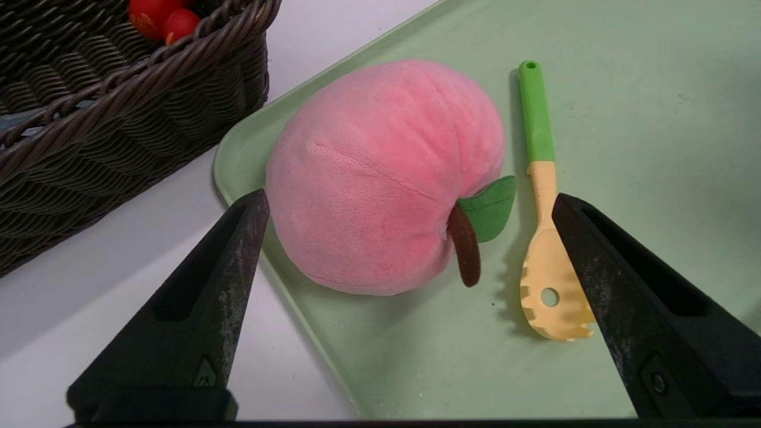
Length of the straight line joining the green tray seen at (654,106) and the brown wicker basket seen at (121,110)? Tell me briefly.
Best guess: 0.293 m.
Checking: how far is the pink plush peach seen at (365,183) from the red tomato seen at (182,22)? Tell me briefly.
I'd say 0.195 m.
